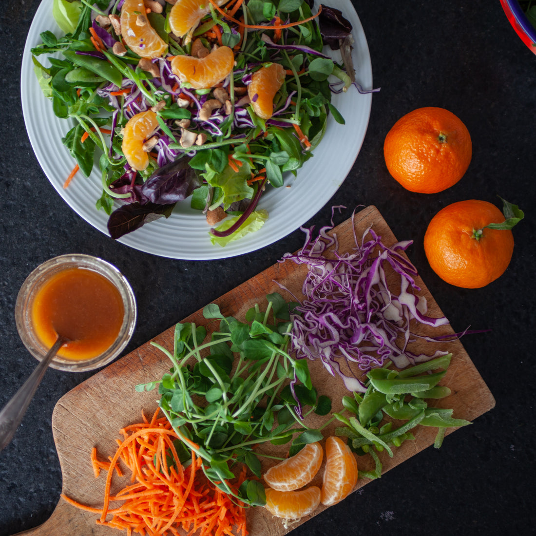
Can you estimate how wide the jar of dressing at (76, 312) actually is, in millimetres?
Around 80 mm, I'd say.

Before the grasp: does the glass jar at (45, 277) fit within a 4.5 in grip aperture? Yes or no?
yes

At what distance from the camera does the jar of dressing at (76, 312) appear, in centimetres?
Roughly 43.8 cm from the viewpoint.

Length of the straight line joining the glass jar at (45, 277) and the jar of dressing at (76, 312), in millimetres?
About 31 mm, straight-line.

